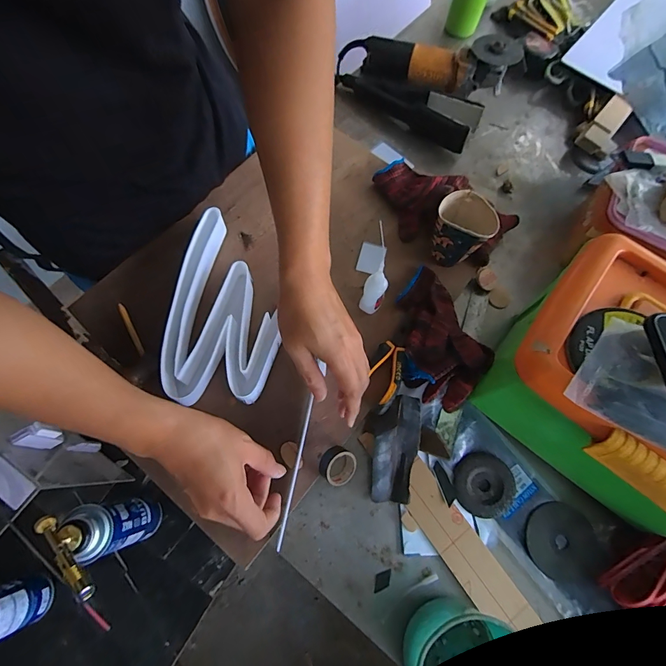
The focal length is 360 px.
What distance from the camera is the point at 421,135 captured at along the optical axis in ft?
2.202

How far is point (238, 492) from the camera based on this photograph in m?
0.338

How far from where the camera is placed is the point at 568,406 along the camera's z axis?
0.322 meters

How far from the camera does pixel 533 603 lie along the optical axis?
433mm

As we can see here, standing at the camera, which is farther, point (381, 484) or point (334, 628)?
point (334, 628)

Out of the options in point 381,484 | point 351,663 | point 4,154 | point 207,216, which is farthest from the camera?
point 351,663

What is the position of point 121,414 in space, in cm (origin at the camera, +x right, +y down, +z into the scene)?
(-18.4, 7.1, 31.6)

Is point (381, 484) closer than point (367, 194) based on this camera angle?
Yes

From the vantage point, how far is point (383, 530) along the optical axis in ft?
1.487

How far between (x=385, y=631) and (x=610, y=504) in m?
0.314

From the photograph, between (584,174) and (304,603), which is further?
(304,603)

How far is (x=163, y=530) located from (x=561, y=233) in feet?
2.723

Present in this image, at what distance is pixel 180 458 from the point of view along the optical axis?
13.11 inches

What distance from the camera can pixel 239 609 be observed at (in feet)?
3.356

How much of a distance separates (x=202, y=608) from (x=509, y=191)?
851 millimetres

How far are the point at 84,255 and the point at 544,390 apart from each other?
572 millimetres

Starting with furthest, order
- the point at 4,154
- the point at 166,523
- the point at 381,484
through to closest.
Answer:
the point at 166,523
the point at 381,484
the point at 4,154

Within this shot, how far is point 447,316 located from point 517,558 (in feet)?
1.032

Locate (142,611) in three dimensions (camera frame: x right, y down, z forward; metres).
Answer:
(-0.288, 0.422, 0.549)

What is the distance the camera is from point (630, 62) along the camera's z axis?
0.551 metres

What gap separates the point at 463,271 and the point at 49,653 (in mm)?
834

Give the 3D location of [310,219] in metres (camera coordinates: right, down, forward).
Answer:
(-0.021, -0.106, 0.337)

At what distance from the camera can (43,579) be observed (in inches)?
21.82
